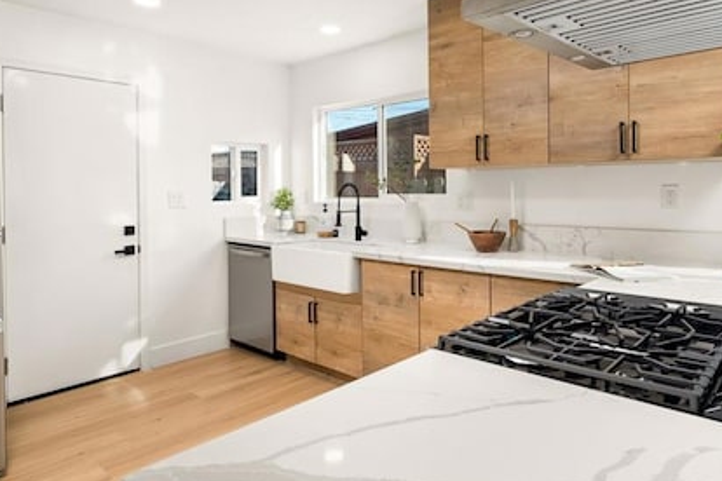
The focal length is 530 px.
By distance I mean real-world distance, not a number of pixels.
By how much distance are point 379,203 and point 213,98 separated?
1.55 metres

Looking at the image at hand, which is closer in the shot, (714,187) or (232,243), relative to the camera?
(714,187)

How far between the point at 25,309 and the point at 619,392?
353cm

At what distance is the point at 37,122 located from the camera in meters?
3.38

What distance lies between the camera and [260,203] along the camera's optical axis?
15.2 feet

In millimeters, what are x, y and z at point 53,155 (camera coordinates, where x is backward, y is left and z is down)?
(-3445, 1904, -543)

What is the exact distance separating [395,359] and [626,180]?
1626mm

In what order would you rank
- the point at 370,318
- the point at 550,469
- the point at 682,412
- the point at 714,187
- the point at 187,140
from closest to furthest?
the point at 550,469
the point at 682,412
the point at 714,187
the point at 370,318
the point at 187,140

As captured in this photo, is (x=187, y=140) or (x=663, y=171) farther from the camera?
(x=187, y=140)

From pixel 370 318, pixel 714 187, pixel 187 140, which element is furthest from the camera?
pixel 187 140

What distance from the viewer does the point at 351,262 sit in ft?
10.7

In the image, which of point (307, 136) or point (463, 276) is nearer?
point (463, 276)

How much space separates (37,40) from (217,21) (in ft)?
3.50

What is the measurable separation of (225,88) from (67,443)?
8.61 ft

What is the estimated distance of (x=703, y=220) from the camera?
2403mm

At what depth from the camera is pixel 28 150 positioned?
3353mm

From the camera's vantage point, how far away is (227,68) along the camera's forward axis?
424cm

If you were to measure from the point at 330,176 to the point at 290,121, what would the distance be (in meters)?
0.66

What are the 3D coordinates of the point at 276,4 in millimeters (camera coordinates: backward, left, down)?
(-3106, 502, -1420)

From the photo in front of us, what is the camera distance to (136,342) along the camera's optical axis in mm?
3928

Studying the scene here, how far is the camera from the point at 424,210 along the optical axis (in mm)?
3669

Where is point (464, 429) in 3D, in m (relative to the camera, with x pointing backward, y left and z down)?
(-0.77, -0.15, 0.27)

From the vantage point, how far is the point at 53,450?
2880 mm
